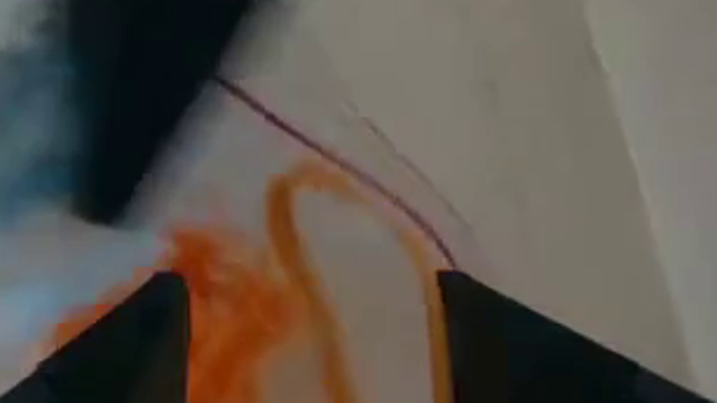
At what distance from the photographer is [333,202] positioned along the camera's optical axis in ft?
1.04

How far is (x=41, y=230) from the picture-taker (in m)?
0.32

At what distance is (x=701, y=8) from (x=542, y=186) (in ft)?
0.35

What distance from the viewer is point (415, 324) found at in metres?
0.30

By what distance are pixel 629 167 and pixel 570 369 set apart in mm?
254

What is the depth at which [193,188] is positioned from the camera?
1.053 feet

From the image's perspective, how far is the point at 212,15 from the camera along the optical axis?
0.12 meters

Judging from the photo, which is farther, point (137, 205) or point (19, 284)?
point (19, 284)

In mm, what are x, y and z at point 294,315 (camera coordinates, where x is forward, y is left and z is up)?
(303, 27, -45)

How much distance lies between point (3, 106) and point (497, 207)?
0.696ft

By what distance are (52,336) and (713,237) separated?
26.3cm

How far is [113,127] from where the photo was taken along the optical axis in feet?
0.40

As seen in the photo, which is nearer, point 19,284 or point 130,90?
point 130,90

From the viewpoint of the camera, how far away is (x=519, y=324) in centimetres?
9.1

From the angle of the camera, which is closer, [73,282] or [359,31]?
[73,282]

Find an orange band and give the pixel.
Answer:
(315, 305)

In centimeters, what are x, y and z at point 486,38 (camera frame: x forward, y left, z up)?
(33.7, -5.4, 7.1)

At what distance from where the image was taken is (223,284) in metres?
0.31
